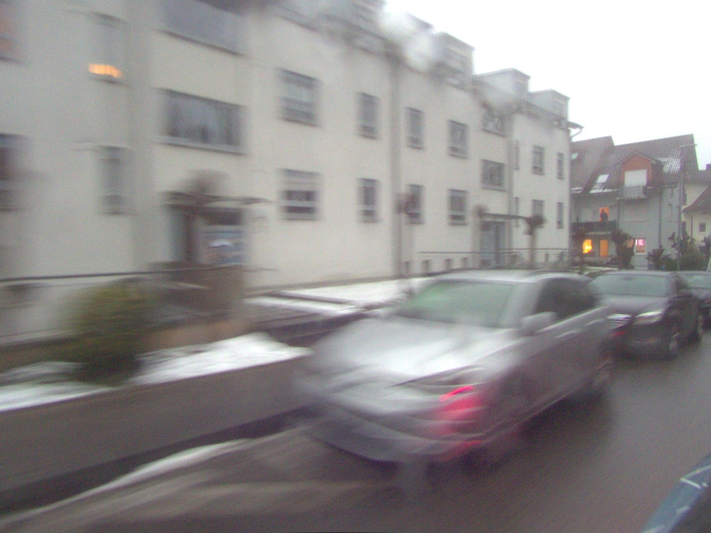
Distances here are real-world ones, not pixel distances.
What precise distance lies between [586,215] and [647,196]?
4.86 m

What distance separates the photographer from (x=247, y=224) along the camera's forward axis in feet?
39.2

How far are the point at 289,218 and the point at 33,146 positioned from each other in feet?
20.4

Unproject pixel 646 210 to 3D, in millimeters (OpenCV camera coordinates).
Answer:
(24360, -4540, 37816)

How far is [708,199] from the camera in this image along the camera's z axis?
59.9m

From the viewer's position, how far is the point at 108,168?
9.64 m

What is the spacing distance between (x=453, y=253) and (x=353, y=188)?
19.8 ft

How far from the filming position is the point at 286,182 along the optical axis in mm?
12742

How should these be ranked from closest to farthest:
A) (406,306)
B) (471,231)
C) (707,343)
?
(406,306) < (707,343) < (471,231)

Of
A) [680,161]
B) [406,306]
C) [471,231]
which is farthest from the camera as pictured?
[680,161]

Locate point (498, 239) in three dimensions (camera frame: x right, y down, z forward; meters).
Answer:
(7.03, -1.30, 22.00)

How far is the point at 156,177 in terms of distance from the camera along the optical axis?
1018cm

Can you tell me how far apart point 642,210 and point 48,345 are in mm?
43351

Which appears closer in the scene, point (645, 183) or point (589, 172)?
point (645, 183)

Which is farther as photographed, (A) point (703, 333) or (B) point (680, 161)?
(B) point (680, 161)

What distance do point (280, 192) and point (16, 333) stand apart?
11.4 meters

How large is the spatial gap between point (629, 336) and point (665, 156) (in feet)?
131

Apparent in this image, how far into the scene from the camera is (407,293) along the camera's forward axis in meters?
5.03

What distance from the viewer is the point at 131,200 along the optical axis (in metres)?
9.78

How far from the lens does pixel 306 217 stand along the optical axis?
43.2ft

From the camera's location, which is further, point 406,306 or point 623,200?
point 623,200

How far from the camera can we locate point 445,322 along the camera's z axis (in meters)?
5.59

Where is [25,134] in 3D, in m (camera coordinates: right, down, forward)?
(-6.48, -2.49, 8.42)
